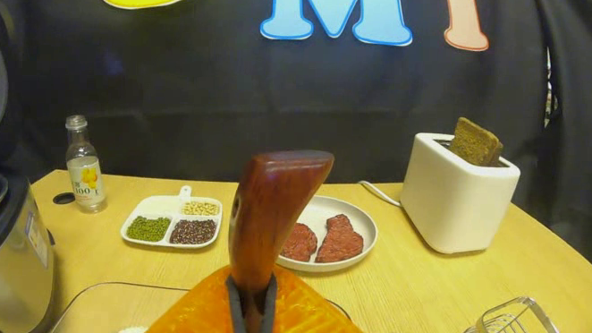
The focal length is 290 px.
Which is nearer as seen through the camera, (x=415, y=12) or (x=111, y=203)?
(x=111, y=203)

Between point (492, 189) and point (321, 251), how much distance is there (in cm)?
27.8

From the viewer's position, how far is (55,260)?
0.295 metres

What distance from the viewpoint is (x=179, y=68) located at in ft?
1.897

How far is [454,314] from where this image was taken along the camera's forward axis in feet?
0.906

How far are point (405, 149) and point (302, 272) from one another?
0.499 meters

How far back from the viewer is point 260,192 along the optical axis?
0.092 metres

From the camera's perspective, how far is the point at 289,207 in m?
0.097

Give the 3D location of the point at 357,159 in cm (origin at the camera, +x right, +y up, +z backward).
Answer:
(15.9, 1.8, -72.5)

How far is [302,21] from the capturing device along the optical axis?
0.572 meters

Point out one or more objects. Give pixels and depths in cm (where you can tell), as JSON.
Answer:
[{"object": "wooden table", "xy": [439, 283], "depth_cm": 34.1}, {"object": "wooden spoon", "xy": [269, 215], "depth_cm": 9.6}, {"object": "small bottle", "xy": [85, 167], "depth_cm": 39.1}, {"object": "white toaster", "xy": [458, 198], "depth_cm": 37.4}, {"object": "clear tray", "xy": [73, 328]}]

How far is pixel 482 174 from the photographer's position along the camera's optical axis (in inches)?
13.59

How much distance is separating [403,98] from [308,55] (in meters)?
0.271

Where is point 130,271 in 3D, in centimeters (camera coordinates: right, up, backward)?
(-22.0, -17.1, -32.0)

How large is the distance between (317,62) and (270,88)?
0.428 ft

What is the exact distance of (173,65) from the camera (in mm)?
573

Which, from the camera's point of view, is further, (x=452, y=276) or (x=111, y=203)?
(x=111, y=203)

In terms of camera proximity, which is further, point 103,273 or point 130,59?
point 130,59
